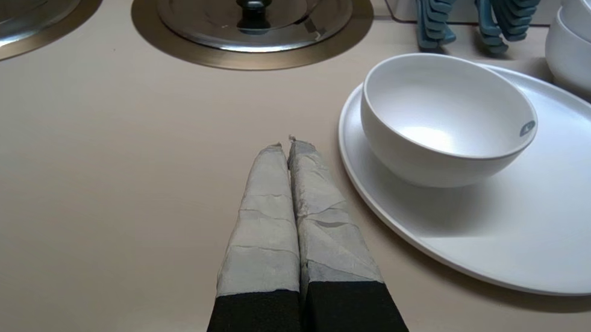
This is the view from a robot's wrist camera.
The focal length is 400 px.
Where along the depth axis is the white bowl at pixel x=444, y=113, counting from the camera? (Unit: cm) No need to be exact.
I'd estimate 32 centimeters.

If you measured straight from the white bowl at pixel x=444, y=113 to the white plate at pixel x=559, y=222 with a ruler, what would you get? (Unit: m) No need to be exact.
Approximately 0.11 meters.

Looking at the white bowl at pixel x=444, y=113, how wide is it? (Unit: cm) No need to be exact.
Best guess: 11 centimeters.

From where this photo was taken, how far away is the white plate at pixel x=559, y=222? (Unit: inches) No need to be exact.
Around 11 inches.

